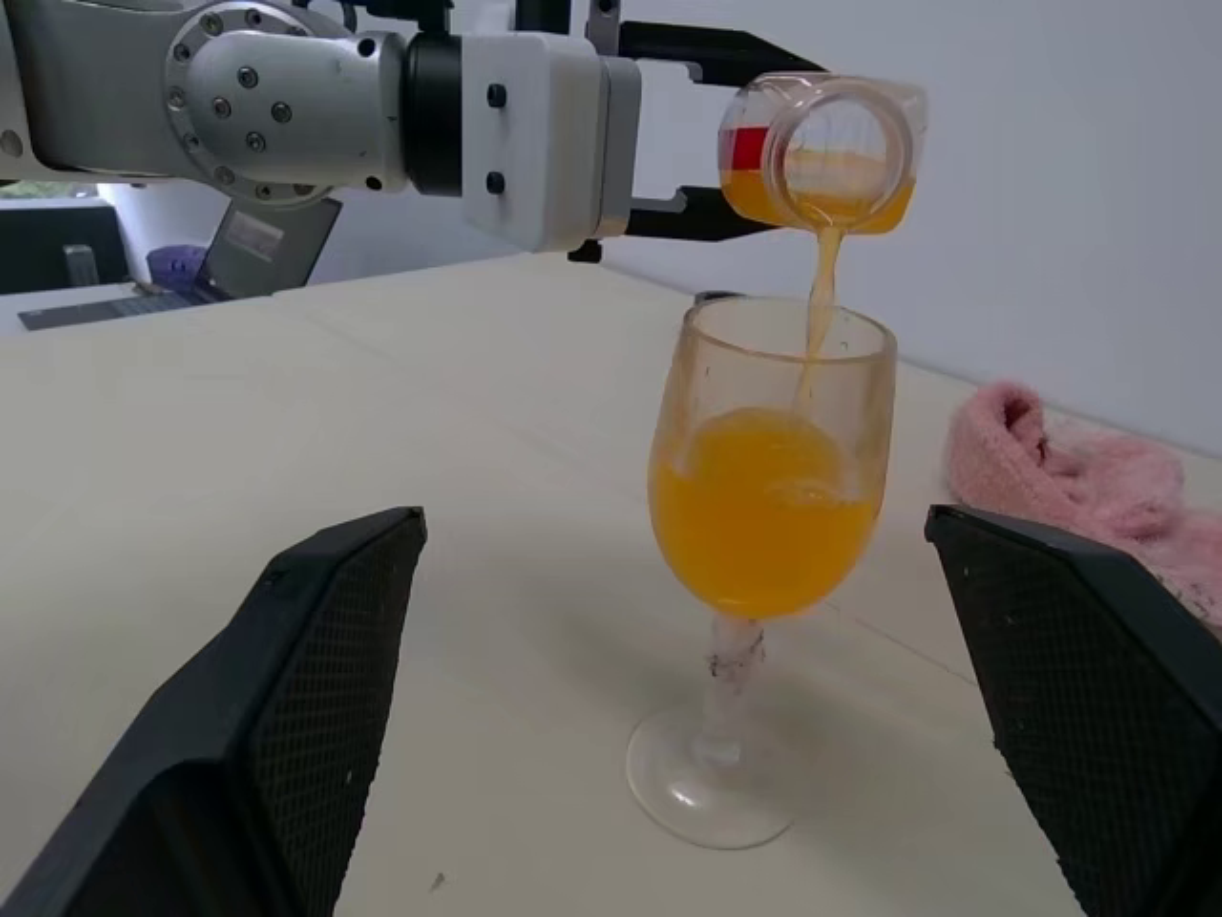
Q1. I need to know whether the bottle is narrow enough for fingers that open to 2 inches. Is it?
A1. yes

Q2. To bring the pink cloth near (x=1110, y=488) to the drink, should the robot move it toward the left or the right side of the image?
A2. left

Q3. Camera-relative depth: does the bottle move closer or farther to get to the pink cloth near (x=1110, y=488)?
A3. farther

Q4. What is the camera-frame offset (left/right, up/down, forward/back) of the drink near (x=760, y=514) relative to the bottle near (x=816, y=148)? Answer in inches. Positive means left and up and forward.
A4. (0.6, -4.0, -0.2)

